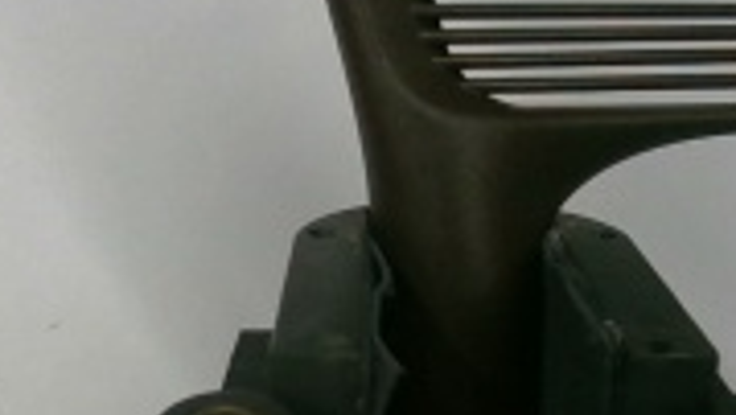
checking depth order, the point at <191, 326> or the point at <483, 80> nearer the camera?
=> the point at <483, 80>
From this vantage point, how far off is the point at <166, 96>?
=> around 0.188 meters
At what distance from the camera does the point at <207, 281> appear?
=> around 0.176 meters
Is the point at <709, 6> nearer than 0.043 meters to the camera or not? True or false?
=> false
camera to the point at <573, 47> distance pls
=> around 0.090 meters
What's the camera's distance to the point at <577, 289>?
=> around 0.084 meters
